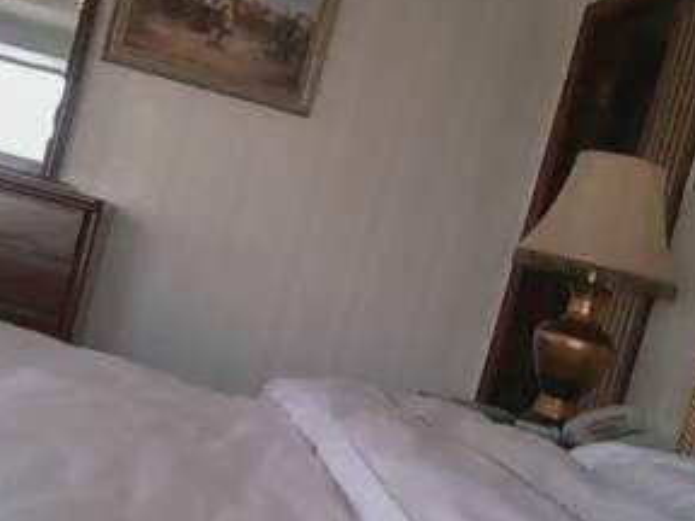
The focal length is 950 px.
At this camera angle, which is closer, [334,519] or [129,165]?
[334,519]

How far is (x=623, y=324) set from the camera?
102.72 inches

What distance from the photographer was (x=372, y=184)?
3.719 meters

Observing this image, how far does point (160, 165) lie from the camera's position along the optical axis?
358.4 cm

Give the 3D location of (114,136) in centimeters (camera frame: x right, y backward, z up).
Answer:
(-87.3, -355.5, 46.1)

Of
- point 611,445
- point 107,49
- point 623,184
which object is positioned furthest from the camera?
point 107,49

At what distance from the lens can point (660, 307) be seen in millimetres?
2587

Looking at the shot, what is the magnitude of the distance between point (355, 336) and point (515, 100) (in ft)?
3.686

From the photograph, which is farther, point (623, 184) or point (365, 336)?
point (365, 336)

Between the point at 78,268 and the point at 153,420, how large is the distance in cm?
211.8

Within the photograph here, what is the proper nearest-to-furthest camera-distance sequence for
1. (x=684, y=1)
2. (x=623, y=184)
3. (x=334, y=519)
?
(x=334, y=519) → (x=623, y=184) → (x=684, y=1)

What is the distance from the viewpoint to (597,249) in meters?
2.355

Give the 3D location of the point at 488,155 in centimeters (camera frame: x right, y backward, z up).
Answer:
(55.3, -379.3, 40.8)

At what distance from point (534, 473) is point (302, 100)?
2.762 meters

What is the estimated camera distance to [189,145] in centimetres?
360.0

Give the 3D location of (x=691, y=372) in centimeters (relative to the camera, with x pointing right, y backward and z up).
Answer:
(84.4, -233.5, -27.9)

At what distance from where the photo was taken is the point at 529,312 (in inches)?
145.53

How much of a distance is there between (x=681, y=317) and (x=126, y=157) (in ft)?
6.851

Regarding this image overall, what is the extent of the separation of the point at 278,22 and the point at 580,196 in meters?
1.633

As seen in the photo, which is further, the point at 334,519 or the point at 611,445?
the point at 611,445

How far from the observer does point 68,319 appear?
10.081 feet

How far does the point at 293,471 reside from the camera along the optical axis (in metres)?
1.034

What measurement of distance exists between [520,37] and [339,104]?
2.520ft
